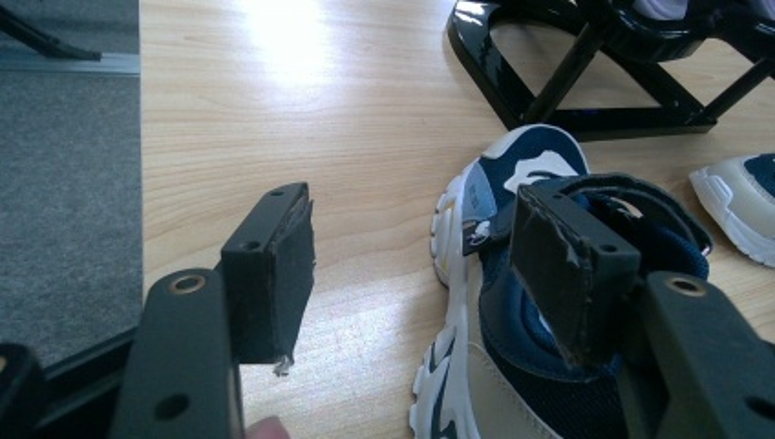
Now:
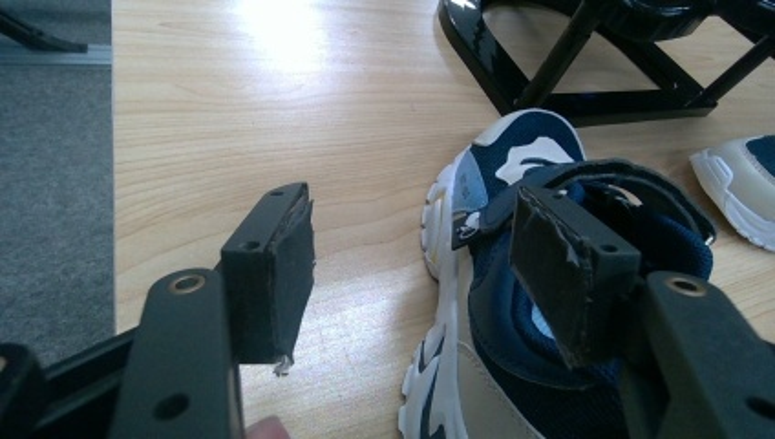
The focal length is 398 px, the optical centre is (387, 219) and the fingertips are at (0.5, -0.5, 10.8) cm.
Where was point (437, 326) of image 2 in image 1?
[447, 328]
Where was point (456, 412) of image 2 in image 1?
[466, 408]
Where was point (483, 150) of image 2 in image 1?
[491, 163]
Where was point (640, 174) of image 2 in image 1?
[641, 188]
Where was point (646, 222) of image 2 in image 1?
[646, 232]
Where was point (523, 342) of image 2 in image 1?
[532, 341]
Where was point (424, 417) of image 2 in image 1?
[435, 414]
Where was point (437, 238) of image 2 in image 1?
[447, 245]
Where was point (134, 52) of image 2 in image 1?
[161, 64]
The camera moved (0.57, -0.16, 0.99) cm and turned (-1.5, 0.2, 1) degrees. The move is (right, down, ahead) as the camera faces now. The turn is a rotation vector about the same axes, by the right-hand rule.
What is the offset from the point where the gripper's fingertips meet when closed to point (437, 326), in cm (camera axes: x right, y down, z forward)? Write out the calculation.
Same point in image 1: (447, 328)
Lens distortion: small
Corrected for the turn = (447, 328) rotated by (1.5, -0.2, -1) degrees = (447, 316)
Parallax in x = 447 - 437 = 10 px
Pixels from centre = 447 - 387 = 60 px
Depth = (focal length * move right - pixels from centre * move ahead) / parallax = (398 * 0.57 - 60 * 0.99) / 10 = (226.86 - 59.4) / 10 = 167.46 / 10 = 16.7 cm
Right of the camera = (x - centre x) * depth / focal length = (437 - 387) * 16.7 / 398 = 2.1 cm
Down from the camera = (y - centre y) * depth / focal length = (326 - 219) * 16.7 / 398 = 4.5 cm
From the fingertips = (right, down, depth) - fingertips = (2.1, 4.5, 16.7) - (0.5, -0.5, 10.8) = (1.6, 5.0, 5.9) cm
Would the fingertips close on that exact spot? no
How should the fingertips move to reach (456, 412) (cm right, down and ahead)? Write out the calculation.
Same point in image 1: (466, 408)
Lens distortion: small
Corrected for the turn = (466, 408) rotated by (1.5, -0.2, -1) degrees = (467, 394)
Parallax in y = 394 - 412 = -18 px
Pixels from centre = 394 - 219 = 175 px
Depth = (focal length * move down - pixels from centre * move ahead) / parallax = (398 * (-0.16) - 175 * 0.99) / (-18) = (-63.68 - 173.25) / (-18) = -236.93 / (-18) = 13.2 cm
Right of the camera = (x - centre x) * depth / focal length = (456 - 387) * 13.2 / 398 = 2.3 cm
Down from the camera = (y - centre y) * depth / focal length = (412 - 219) * 13.2 / 398 = 6.4 cm
From the fingertips = (right, down, depth) - fingertips = (2.3, 6.4, 13.2) - (0.5, -0.5, 10.8) = (1.8, 6.9, 2.4) cm
Would the fingertips close on that exact spot? no
